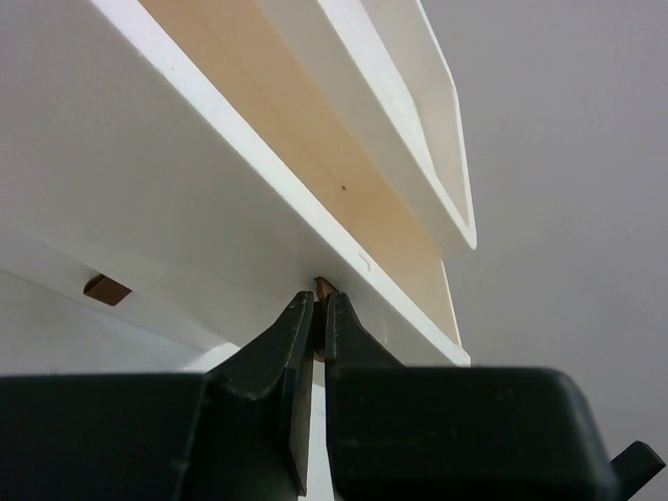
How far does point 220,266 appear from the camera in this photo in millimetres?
140

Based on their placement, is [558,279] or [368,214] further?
[558,279]

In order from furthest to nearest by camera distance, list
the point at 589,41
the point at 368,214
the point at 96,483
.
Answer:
the point at 589,41 > the point at 368,214 > the point at 96,483

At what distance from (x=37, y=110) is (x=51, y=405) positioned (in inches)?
3.55

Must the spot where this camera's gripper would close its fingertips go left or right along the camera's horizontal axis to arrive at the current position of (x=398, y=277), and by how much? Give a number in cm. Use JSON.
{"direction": "right", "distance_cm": 4.5}

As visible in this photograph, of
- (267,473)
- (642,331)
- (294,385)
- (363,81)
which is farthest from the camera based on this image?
(642,331)

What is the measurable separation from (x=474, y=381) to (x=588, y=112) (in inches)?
25.85

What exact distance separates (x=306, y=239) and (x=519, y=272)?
0.60 m

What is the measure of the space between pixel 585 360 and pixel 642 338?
0.09 meters

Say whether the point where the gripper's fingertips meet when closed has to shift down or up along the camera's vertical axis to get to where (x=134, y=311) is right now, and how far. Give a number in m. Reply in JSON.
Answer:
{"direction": "down", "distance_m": 0.024}

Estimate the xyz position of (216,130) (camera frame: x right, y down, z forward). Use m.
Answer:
(-0.029, -0.030, 0.099)

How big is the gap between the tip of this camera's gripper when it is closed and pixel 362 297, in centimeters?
1.5

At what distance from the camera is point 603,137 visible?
55.8 cm

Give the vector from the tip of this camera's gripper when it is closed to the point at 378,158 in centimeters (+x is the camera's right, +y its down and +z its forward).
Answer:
(2.7, -6.6, 5.9)

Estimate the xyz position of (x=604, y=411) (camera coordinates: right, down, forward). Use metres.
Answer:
(0.431, 0.251, 0.648)

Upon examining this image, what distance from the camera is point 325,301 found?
0.14 metres

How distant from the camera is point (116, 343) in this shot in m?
0.29

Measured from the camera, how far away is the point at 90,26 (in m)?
0.08

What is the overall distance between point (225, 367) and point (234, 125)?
0.06 meters

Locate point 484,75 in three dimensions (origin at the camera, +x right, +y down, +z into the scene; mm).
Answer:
(216, -263, 591)

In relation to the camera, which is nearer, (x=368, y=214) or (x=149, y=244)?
(x=149, y=244)

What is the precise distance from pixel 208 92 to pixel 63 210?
0.191 ft

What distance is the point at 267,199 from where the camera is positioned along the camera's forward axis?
0.374ft

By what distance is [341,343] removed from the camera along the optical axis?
94mm

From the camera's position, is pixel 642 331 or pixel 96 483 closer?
pixel 96 483

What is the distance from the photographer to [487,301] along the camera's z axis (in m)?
0.67

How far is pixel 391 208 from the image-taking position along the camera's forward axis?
0.28 m
